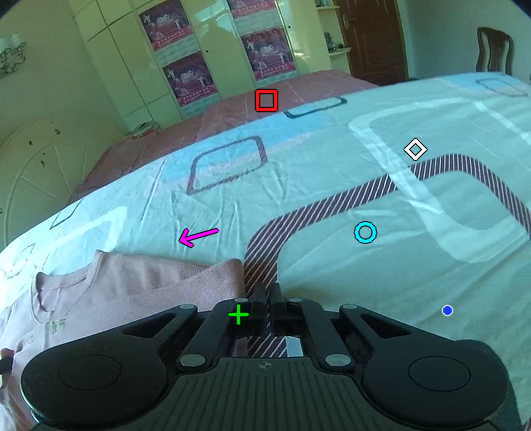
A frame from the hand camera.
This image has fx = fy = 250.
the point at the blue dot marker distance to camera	0.11 metres
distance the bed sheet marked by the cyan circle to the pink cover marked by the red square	1.31 metres
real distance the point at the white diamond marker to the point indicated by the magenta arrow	0.26 metres
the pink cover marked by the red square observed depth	1.26 metres
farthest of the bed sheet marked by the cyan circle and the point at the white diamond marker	the point at the white diamond marker
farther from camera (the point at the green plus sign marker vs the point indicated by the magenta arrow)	the point indicated by the magenta arrow
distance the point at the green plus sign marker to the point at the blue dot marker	0.12 metres
